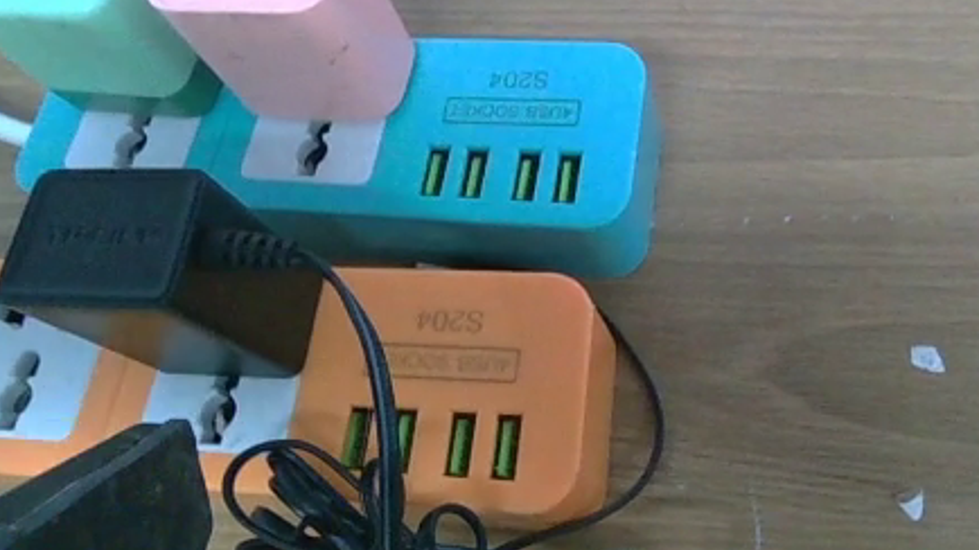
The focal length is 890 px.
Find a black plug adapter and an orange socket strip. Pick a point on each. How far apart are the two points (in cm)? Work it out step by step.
Black plug adapter: pixel (109, 253), depth ≈ 14.8 cm
Orange socket strip: pixel (499, 355), depth ≈ 18.0 cm
Difference across the image ≈ 6.7 cm
Depth difference = 18.0 - 14.8 = 3.2 cm
Straight-line distance = √(difference across the image² + depth difference²) = √(6.7² + 3.2²) = 7.4 cm
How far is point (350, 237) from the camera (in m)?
0.21
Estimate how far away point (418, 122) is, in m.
0.21
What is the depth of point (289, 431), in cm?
17.8
